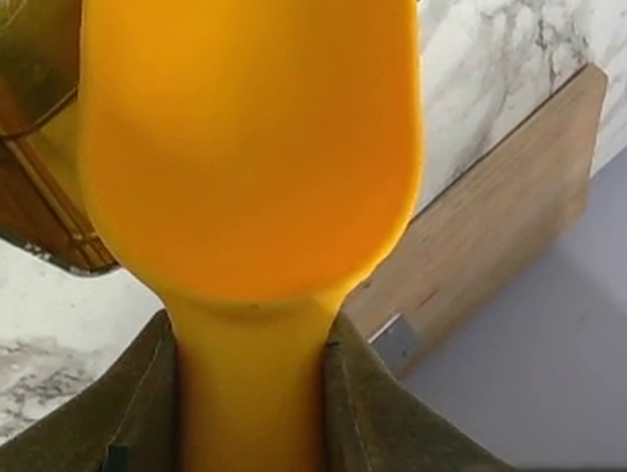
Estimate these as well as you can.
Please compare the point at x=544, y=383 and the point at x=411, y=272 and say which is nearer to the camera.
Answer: the point at x=411, y=272
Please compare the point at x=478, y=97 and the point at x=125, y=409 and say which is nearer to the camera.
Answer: the point at x=125, y=409
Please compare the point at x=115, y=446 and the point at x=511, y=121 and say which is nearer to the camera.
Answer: the point at x=115, y=446
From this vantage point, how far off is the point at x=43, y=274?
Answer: 10.2 inches
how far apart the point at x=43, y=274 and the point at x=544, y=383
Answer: 18.7 inches
